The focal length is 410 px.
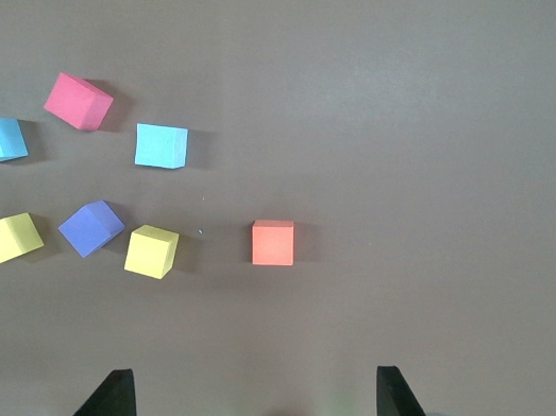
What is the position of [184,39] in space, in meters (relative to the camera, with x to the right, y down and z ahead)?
(-0.143, -0.257, 0.639)

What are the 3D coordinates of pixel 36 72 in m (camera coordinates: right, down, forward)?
(-0.381, -0.214, 0.658)

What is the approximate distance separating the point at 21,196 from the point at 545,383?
95.9cm

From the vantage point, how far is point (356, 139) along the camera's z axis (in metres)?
0.649

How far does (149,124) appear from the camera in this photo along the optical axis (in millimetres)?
662

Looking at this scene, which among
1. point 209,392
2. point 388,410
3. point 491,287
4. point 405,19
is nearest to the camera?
point 388,410

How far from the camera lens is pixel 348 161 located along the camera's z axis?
65.5 cm

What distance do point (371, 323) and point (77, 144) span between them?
0.573 meters

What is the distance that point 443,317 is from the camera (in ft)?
2.260

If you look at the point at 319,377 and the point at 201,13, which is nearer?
the point at 201,13

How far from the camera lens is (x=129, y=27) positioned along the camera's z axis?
0.640 meters

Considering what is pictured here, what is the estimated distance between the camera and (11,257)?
2.095 ft

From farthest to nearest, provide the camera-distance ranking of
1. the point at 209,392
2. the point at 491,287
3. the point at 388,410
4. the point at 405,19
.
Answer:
the point at 209,392 → the point at 491,287 → the point at 405,19 → the point at 388,410

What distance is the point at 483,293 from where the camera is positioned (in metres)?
0.678

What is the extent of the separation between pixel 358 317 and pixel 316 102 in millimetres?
365

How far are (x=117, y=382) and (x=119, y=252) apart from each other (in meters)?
0.600

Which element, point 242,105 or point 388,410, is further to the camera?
point 242,105

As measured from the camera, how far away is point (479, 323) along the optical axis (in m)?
0.687

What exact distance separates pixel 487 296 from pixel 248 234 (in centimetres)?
41.5

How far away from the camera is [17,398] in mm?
753

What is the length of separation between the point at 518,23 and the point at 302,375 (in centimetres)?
65.9

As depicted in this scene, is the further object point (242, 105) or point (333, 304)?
point (333, 304)

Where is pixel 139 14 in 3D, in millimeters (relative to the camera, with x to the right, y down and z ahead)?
(-210, -295, 637)
